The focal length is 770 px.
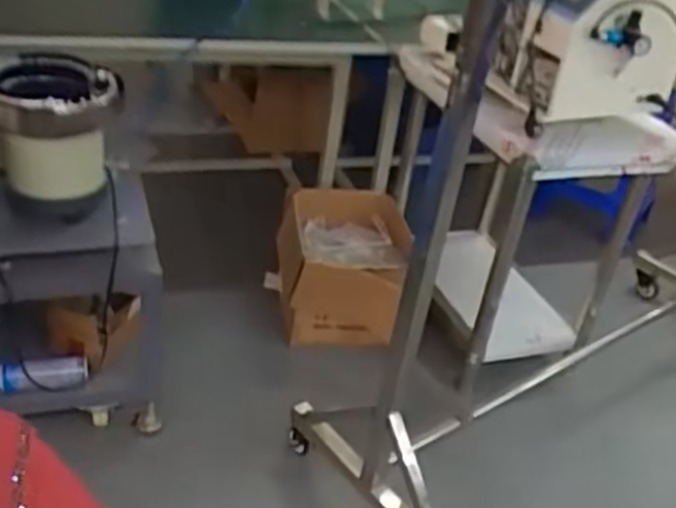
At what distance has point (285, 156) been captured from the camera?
2.92 metres

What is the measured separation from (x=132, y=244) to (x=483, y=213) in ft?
4.70

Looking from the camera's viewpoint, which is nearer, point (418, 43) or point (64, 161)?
point (64, 161)

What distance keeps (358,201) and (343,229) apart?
0.320 feet

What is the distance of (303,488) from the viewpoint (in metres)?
1.73

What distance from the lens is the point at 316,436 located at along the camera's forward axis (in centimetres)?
178.2

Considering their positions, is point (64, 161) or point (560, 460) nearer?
point (64, 161)

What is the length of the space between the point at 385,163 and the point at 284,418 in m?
1.27

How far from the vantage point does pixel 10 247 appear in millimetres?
1623

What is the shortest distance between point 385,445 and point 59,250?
814 millimetres

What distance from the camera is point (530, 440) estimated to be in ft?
7.04

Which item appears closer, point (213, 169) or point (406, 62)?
point (406, 62)

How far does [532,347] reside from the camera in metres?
2.29

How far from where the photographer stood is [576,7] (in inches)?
69.65

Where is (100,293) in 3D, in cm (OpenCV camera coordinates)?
(-53.9, 8.9, 173.5)

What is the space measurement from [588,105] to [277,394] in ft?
3.57

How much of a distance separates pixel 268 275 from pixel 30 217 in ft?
3.09

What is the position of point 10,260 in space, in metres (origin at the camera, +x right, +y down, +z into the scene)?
(-0.695, 0.013, 1.617)

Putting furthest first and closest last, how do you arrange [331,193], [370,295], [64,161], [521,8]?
[331,193] > [370,295] > [521,8] > [64,161]

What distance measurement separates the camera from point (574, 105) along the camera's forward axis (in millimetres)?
1794

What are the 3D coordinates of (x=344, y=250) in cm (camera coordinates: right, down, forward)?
(2.0, -0.9, 231.1)

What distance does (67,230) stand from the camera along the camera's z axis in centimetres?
165.0

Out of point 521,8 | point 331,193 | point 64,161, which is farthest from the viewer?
point 331,193
